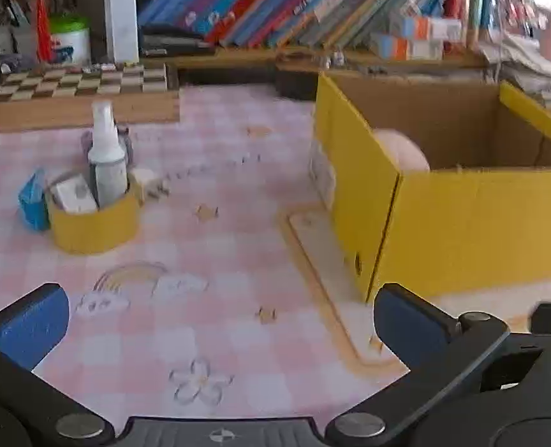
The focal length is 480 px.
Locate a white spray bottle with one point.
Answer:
(108, 159)

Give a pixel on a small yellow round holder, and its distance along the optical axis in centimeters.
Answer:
[95,219], 38.0 centimeters

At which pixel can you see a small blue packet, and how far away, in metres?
(34, 200), 0.389 metres

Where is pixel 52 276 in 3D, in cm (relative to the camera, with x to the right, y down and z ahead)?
(-18.3, 4.7, 36.4)

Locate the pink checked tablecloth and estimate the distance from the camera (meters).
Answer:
(173, 325), 0.339 meters

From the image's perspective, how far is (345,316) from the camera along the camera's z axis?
1.183 feet

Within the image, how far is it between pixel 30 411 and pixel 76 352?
0.271 meters

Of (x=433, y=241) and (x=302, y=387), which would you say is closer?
(x=302, y=387)

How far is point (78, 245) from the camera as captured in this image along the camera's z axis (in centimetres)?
38.5

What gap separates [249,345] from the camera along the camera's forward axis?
331 mm

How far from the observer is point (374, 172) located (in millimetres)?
342

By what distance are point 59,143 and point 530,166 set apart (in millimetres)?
568

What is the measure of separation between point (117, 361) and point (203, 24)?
650mm

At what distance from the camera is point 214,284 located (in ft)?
1.243

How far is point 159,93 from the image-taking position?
0.600m

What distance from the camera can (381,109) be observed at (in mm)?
503

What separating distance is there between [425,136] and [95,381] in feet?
1.412

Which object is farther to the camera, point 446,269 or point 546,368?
point 446,269

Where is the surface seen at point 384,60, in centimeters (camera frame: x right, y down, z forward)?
(20.7, -29.7, 83.5)

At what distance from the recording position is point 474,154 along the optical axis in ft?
1.828
